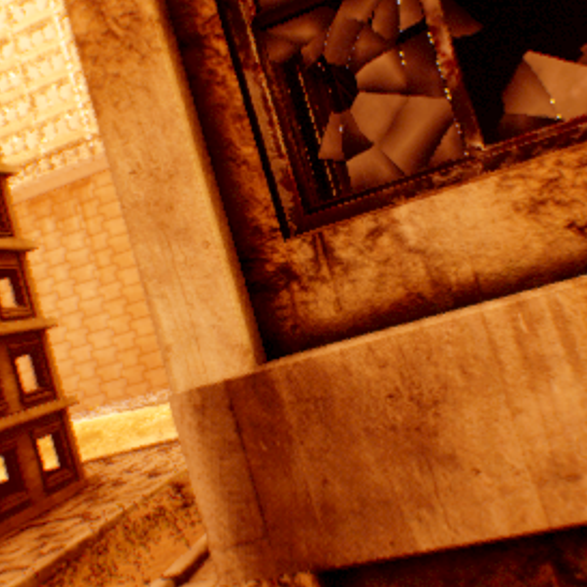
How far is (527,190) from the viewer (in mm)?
2099

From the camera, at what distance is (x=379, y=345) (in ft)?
7.03

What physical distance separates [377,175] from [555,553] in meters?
5.02

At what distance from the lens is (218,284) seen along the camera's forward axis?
2.29 meters

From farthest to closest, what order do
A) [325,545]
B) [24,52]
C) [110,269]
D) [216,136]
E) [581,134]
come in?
[24,52], [110,269], [216,136], [325,545], [581,134]

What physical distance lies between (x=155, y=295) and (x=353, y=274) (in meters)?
0.68

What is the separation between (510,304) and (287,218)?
2.68ft

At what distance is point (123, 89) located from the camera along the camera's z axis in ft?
7.73

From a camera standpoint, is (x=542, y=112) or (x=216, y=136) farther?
(x=542, y=112)

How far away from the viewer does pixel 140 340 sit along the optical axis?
175 ft

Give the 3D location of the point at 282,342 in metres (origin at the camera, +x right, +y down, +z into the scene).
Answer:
(-0.03, 0.16, 2.37)

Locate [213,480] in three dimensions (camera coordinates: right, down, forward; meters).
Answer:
(-0.26, 0.62, 2.34)

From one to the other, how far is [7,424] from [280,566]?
23087mm

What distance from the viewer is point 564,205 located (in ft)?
6.80

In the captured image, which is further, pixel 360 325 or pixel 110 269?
pixel 110 269

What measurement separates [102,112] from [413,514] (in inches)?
66.5

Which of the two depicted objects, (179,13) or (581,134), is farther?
(179,13)

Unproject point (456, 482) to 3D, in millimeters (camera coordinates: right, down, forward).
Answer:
(497, 567, 2099)

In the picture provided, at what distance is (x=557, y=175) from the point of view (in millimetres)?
2070

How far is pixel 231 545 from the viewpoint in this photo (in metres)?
2.33

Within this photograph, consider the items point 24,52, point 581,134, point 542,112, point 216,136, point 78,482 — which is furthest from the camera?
point 24,52

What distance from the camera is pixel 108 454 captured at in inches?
1277

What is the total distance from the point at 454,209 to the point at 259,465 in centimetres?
105
